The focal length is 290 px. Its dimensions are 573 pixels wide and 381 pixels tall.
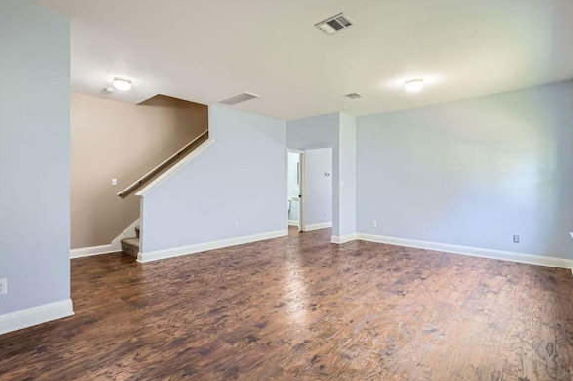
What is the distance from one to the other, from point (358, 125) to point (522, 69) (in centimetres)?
306

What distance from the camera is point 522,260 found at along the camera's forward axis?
180 inches

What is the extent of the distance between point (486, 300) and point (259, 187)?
4375 mm

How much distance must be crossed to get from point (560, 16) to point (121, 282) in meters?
5.28

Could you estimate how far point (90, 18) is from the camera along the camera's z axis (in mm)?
2581

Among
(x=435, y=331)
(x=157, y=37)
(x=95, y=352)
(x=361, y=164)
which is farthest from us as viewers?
(x=361, y=164)

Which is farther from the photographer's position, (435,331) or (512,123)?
(512,123)

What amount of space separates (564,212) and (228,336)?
4905 mm

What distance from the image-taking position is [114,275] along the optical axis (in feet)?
12.6

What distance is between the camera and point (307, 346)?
2.20 meters

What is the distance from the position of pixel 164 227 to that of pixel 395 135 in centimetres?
472

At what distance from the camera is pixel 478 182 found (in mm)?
4964

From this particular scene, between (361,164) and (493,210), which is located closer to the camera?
(493,210)

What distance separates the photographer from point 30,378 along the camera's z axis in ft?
5.89

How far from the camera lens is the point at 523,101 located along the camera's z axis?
4.52m

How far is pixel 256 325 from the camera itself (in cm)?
253

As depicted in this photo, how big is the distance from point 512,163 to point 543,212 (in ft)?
2.75

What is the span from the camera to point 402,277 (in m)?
3.86

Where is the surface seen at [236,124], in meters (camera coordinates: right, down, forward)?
(-1.02, -1.34, 5.85)

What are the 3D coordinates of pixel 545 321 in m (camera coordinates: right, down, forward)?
(2.29, 1.16, 2.64)

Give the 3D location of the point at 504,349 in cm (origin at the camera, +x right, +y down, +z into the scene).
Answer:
(160, 117, 219)

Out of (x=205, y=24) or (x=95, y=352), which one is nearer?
(x=95, y=352)

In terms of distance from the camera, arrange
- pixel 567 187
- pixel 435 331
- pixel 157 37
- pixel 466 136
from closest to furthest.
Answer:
pixel 435 331 < pixel 157 37 < pixel 567 187 < pixel 466 136
